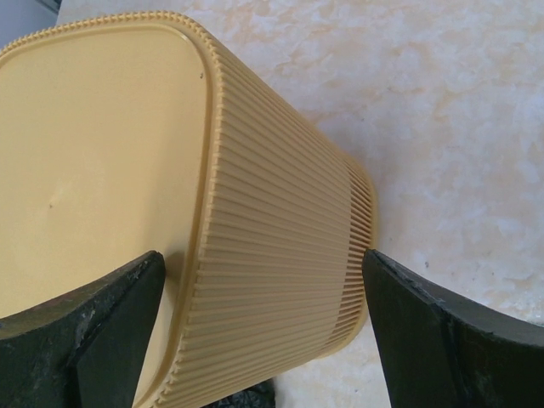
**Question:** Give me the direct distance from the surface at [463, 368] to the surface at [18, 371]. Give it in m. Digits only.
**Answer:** 0.082

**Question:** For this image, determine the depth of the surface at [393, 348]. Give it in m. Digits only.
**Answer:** 0.112

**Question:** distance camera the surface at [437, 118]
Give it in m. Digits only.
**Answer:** 0.404

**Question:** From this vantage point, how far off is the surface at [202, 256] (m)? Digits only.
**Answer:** 0.149

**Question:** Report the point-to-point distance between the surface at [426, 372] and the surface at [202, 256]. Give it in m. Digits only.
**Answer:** 0.091

